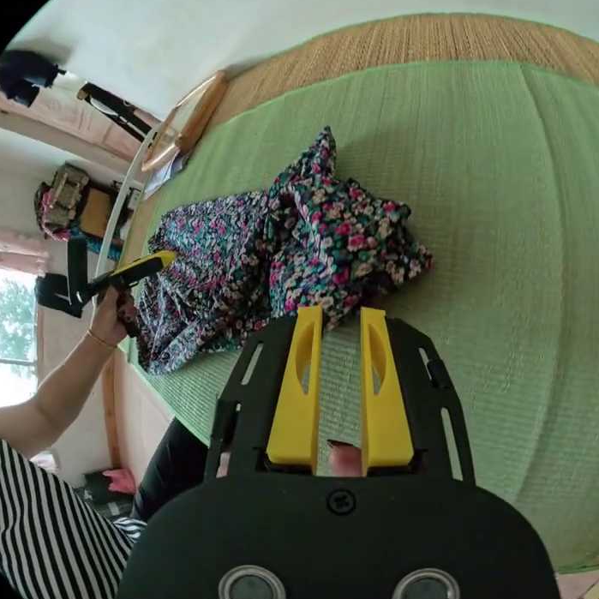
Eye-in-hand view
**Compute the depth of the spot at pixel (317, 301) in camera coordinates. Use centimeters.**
21.2 centimeters

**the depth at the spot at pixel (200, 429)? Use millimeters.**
371 millimeters

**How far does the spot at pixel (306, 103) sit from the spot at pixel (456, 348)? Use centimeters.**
47.6 centimeters

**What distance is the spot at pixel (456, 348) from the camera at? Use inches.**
7.4 inches

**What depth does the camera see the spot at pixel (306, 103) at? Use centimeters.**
37.4 centimeters

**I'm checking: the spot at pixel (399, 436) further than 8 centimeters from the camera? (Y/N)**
N

